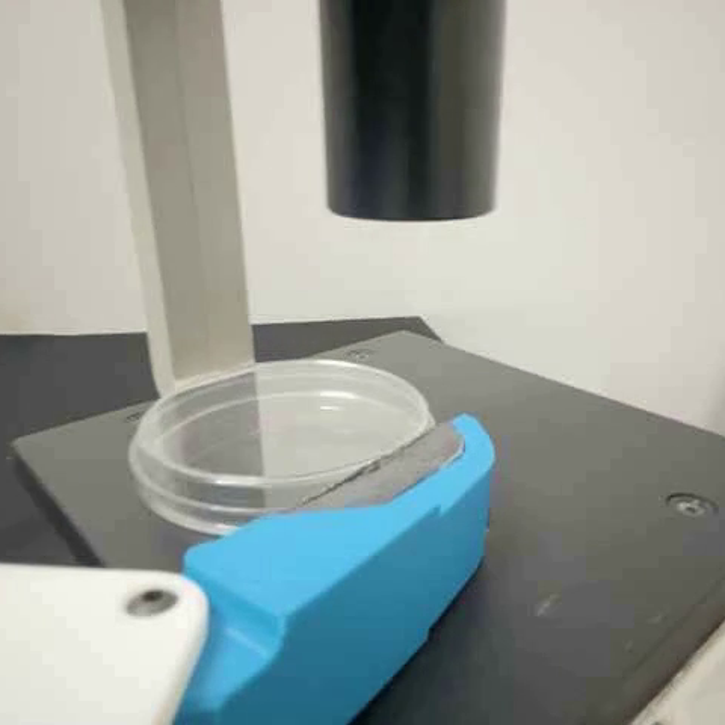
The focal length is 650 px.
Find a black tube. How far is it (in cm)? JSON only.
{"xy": [414, 107], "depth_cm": 15.0}
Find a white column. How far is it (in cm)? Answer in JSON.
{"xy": [180, 180], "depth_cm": 26.0}
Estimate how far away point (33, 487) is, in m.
0.20
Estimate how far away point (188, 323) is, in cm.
27.8
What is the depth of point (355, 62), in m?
0.15
